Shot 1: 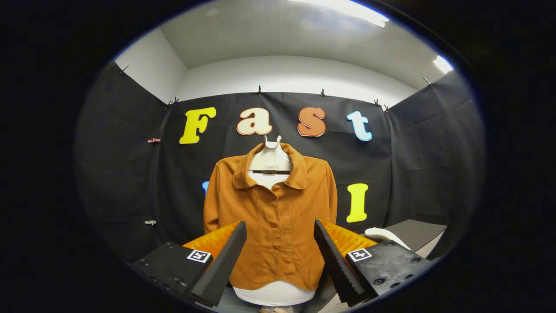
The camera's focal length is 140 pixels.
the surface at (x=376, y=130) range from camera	106.6 centimeters
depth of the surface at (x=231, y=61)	142.1 centimeters
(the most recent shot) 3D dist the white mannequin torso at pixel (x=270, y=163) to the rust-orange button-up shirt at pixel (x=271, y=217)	20.0 centimeters
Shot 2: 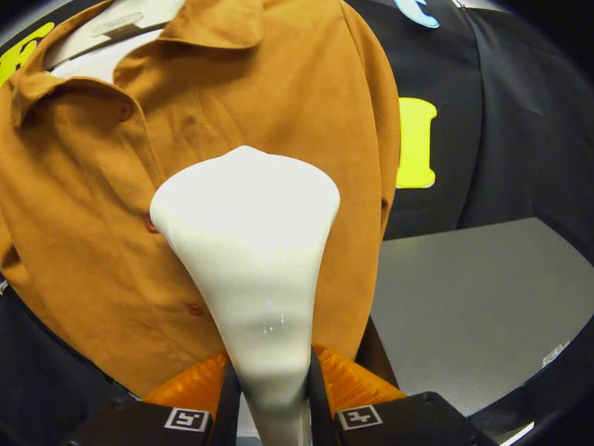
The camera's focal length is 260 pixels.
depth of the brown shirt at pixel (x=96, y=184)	14.2 centimeters
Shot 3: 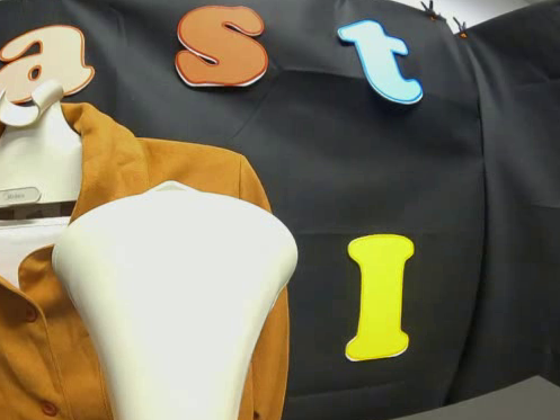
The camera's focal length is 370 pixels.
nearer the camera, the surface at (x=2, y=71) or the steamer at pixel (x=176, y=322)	The steamer at pixel (x=176, y=322)
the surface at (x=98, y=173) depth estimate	24.0 centimeters
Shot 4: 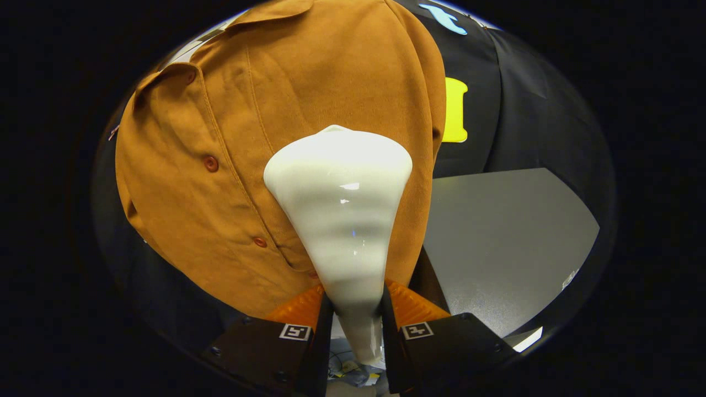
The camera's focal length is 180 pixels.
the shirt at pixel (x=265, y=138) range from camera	11.0 centimeters
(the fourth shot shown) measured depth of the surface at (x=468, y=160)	76.4 centimeters
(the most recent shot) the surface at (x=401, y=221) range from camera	16.9 centimeters
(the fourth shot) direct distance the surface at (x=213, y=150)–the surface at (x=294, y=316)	14.6 centimeters
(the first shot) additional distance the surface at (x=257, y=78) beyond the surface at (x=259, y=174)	85.6 centimeters
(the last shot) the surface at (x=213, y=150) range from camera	10.0 centimeters
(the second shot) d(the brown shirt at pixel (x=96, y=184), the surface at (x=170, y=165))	6.3 centimeters
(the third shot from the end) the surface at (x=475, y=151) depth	78.5 centimeters
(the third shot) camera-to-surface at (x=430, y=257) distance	91.2 centimeters
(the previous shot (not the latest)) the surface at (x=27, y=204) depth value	24.2 centimeters
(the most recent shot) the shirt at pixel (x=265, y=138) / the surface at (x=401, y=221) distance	14.4 centimeters
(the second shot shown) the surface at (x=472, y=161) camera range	80.3 centimeters
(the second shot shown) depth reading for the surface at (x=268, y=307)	10.3 centimeters
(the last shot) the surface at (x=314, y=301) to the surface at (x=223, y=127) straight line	16.0 centimeters
